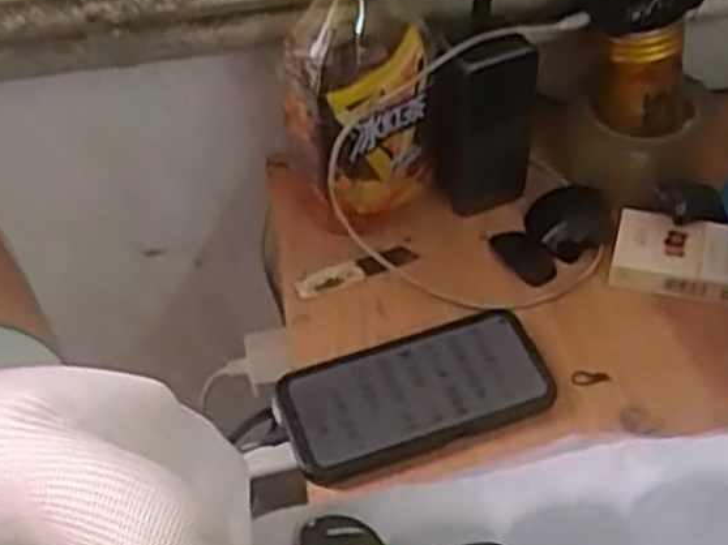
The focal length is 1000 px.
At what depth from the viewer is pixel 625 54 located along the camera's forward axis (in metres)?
0.676

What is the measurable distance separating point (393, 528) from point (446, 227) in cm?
34.2

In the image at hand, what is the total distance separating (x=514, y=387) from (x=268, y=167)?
0.928 ft

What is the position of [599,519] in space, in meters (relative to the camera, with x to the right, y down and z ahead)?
(0.105, 0.110, 0.432)

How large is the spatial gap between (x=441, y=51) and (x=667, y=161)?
0.608 ft

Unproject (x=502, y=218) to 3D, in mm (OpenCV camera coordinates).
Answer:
(101, -38, 725)

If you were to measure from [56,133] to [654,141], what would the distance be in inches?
16.46

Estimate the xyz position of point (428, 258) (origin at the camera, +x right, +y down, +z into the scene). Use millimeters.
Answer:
(46, -9, 711)

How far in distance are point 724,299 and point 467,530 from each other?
0.313 metres

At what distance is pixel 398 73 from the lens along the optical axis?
0.625 meters

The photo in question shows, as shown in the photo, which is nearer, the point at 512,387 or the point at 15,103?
the point at 512,387

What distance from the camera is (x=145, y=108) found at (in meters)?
0.719

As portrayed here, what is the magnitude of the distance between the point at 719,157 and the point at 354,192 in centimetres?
26.0

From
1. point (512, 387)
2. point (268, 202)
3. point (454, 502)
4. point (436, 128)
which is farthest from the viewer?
point (268, 202)

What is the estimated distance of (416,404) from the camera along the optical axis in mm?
613

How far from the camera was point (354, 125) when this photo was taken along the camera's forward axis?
2.110 feet

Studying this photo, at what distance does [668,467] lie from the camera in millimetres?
446

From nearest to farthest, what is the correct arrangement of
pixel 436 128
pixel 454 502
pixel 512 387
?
pixel 454 502 → pixel 512 387 → pixel 436 128

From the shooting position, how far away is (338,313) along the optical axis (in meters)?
0.684

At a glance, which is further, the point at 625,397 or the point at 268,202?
the point at 268,202

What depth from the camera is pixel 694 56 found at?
80.3 cm

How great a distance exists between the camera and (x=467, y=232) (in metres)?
0.726
